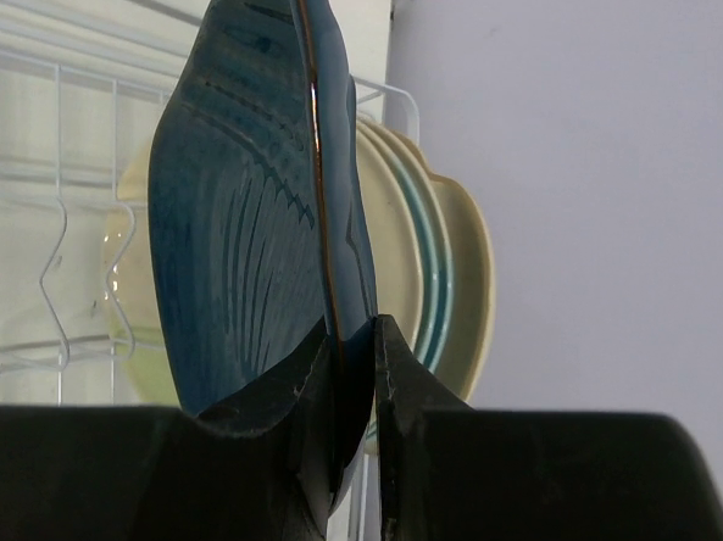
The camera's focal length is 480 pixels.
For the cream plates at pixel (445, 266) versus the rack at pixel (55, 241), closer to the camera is the cream plates.
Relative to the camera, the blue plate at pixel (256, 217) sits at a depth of 17.3 cm.
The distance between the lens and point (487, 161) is 46.5 cm.
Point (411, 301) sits 23.4 cm from the camera.
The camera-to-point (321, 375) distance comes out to 9.8 cm.
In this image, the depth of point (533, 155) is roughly 43.4 cm.
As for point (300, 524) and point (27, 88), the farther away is point (27, 88).
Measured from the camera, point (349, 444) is 11.6 cm away.
